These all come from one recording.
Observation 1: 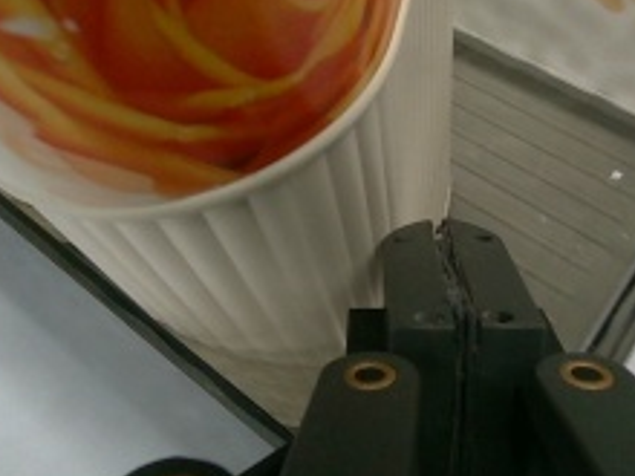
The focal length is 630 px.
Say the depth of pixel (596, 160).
19.2 centimeters
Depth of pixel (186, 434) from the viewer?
17.3 centimeters
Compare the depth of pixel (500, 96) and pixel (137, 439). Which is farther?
pixel (500, 96)
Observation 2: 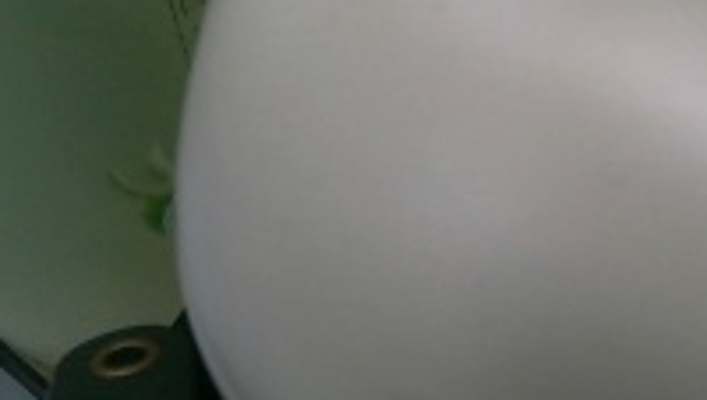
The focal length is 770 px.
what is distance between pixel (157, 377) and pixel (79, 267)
6.1 centimeters
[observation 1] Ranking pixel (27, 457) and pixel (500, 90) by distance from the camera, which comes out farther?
pixel (500, 90)
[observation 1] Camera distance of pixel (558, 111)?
20.2 centimeters
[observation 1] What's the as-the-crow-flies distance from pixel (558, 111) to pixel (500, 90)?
2.1 centimeters
